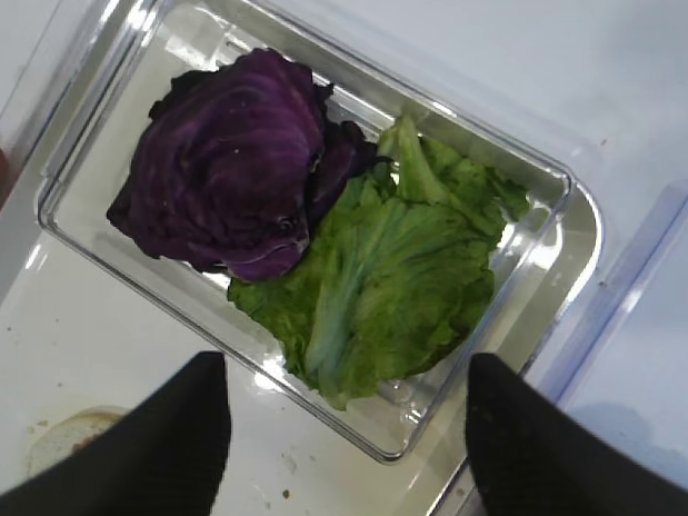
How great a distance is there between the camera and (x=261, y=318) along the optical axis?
253mm

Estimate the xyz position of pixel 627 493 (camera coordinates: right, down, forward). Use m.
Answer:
(0.035, 0.029, 0.069)

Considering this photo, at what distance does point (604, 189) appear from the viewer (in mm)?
248

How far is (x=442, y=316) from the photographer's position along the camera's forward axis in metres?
0.225

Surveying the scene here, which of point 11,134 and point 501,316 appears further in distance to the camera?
point 11,134

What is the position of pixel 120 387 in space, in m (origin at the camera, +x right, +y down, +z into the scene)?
(-0.117, 0.068, 0.290)

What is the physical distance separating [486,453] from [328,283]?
134mm

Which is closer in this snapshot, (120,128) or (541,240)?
(541,240)

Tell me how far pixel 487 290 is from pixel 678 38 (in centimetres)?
14.9

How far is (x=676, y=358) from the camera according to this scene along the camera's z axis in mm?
245

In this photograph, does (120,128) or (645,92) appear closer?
(645,92)

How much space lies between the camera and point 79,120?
0.940ft

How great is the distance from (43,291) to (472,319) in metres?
0.231

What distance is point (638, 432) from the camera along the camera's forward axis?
24.8 centimetres

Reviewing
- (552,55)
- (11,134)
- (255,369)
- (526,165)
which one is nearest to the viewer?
(526,165)

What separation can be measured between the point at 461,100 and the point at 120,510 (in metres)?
0.233

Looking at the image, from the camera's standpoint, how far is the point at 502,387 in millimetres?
99

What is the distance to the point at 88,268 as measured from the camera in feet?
0.966

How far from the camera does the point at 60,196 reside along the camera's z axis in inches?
11.62

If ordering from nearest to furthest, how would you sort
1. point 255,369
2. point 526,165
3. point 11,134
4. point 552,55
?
point 526,165 < point 552,55 < point 255,369 < point 11,134

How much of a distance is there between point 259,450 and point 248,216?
0.122 m

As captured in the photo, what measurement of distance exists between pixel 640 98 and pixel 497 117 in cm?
6.3

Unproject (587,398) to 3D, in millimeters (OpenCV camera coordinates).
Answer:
(111, 64, 251)
